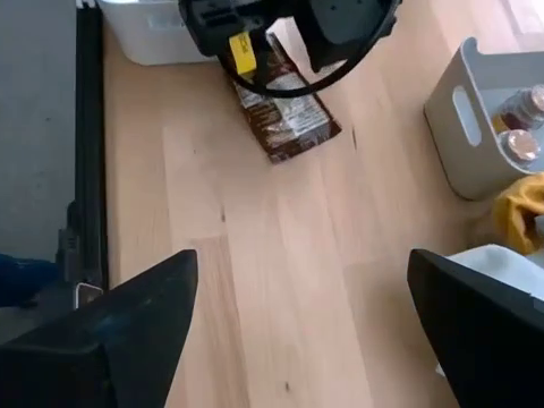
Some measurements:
Q: Which is closer to where the photo was taken from, the spot at (232, 296) or the spot at (417, 96)?
A: spot at (232, 296)
Q: Kindly provide the distance between the spot at (142, 228) and the spot at (243, 299). (in centimetres) Leave out the unit.
A: 10.6
Q: Would you say the spot at (229, 195) sits under 67 centimeters away from the camera?
A: Yes.
Q: Could you estimate how far the spot at (142, 228) is from the camera in centimetres? Leave out the unit.
A: 31.6
Q: Length of the straight line joining the spot at (229, 195) and the spot at (232, 296) in centimetres? Leave out the unit.
A: 8.9
Q: From where this photo was taken, how far away is the spot at (243, 299) in centimetres? Leave out the unit.
A: 30.6
Q: Camera-to-spot at (534, 68) range in centimetres? Leave out the unit.
A: 38.3
